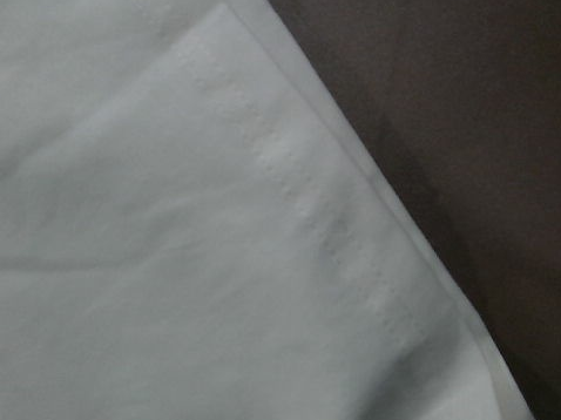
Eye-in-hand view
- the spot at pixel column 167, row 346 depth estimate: 15.2 cm.
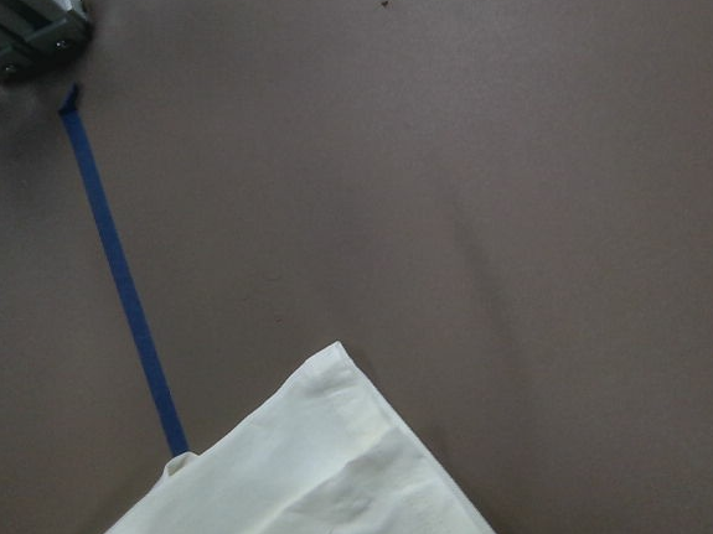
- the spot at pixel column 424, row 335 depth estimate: 29.0 cm.
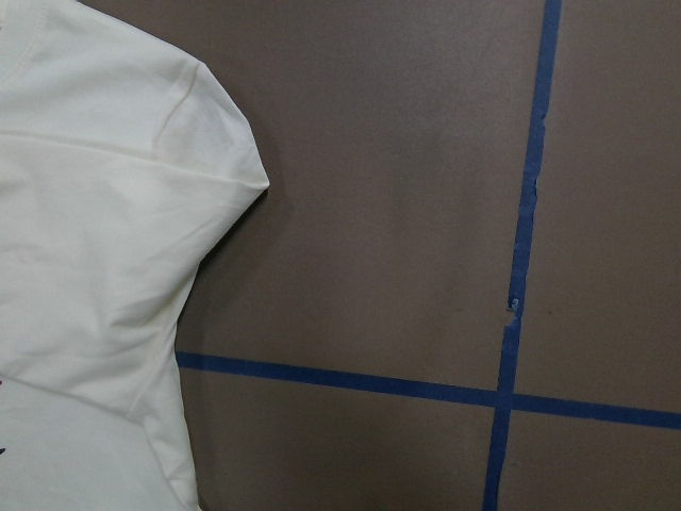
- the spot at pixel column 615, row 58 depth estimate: 30.1 cm.
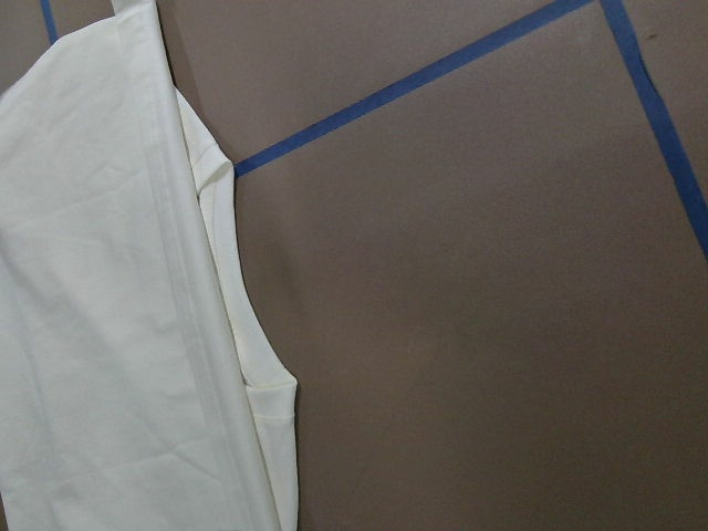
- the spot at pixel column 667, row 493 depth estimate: 26.4 cm.
